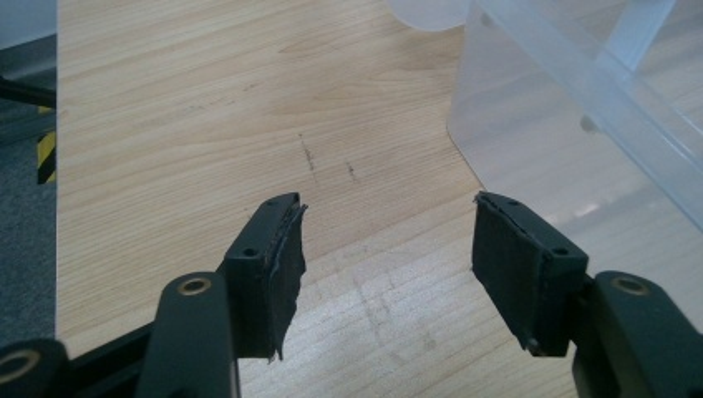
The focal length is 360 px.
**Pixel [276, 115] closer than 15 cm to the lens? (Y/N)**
N

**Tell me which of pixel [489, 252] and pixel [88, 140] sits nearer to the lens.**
Closer: pixel [489, 252]

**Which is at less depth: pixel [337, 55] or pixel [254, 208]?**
Pixel [254, 208], I think.

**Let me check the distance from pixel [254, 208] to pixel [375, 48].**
Around 14.7 cm, point to point.

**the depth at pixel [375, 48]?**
26.2 cm from the camera.

